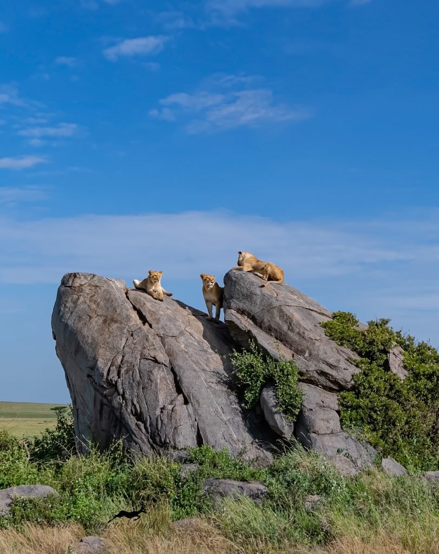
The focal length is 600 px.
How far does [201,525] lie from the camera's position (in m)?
10.9

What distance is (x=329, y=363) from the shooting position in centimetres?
1753

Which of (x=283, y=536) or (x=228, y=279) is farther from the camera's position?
(x=228, y=279)

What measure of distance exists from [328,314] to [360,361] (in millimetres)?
2306

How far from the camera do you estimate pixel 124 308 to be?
1859cm

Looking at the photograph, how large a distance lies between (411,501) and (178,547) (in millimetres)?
4762

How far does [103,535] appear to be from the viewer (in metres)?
10.9

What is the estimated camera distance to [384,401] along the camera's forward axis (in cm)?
1711

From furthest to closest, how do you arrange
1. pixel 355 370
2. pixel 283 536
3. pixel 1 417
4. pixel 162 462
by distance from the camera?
pixel 1 417 → pixel 355 370 → pixel 162 462 → pixel 283 536

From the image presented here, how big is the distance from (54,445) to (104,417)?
3612 millimetres

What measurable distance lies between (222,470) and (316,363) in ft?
14.8

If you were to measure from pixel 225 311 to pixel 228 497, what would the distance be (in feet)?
24.2

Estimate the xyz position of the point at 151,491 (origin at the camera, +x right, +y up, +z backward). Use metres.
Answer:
(-1.51, -4.76, -13.28)

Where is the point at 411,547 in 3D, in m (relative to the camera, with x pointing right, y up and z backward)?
(3.03, -4.28, -9.48)

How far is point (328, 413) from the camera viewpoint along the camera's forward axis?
16.4 m

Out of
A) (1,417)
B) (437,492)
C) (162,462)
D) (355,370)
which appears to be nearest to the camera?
(437,492)

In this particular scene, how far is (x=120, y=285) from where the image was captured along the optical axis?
19.8m

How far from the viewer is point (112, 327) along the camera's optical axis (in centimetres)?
1812

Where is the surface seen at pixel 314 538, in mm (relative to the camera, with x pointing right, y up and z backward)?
(1636, -4495, -10289)

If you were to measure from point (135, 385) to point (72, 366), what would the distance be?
2798mm

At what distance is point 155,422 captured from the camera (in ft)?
53.5

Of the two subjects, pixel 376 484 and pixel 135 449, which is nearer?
pixel 376 484

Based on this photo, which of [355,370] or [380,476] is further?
[355,370]
